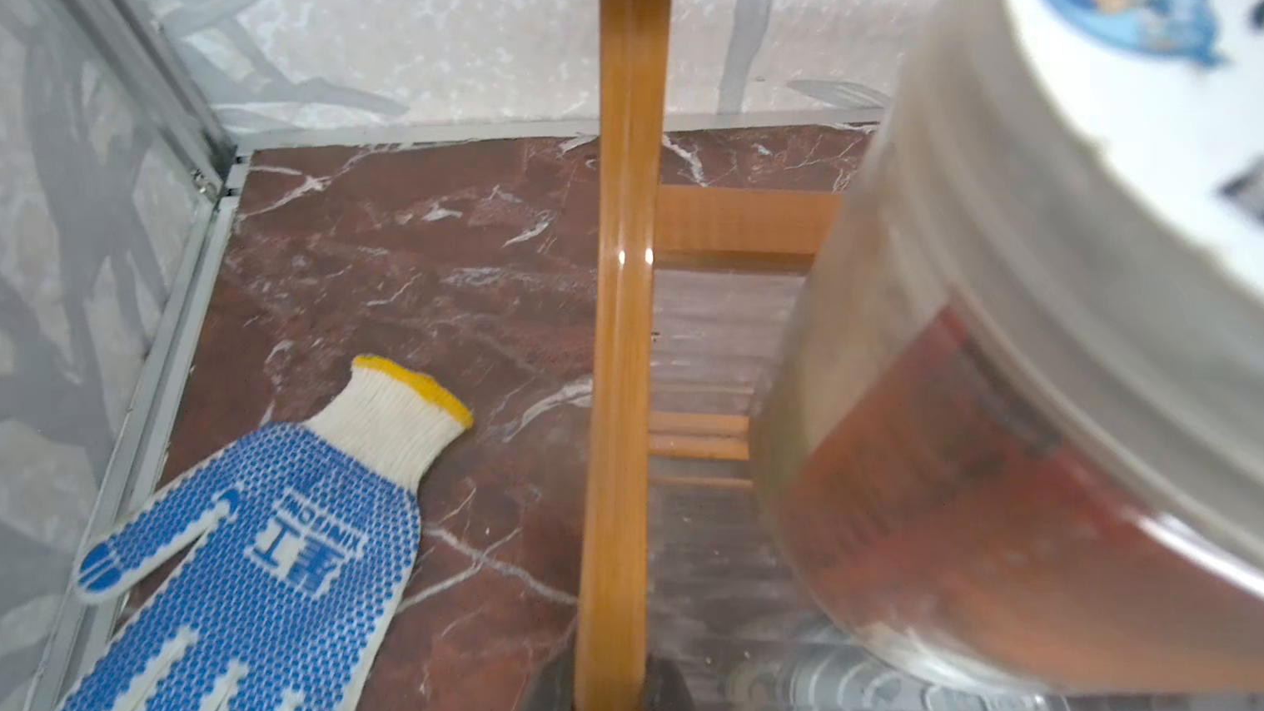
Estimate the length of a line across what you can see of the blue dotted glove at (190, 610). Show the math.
Physical span ≈ 14.1 cm
Endpoints: (77, 570), (367, 675)
Span in pixels = sqrt((367 - 77)^2 + (675 - 570)^2) = 308 px
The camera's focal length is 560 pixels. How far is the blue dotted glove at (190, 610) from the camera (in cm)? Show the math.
Depth = focal length * physical span / span in pixels = 560 * 14.1 / 308 = 25.6 cm
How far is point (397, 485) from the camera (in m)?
0.268
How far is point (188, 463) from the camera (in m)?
0.278
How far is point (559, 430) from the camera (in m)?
0.292
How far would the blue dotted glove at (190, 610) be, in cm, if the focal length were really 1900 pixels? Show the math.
Depth = focal length * physical span / span in pixels = 1900 * 14.1 / 308 = 87.0 cm
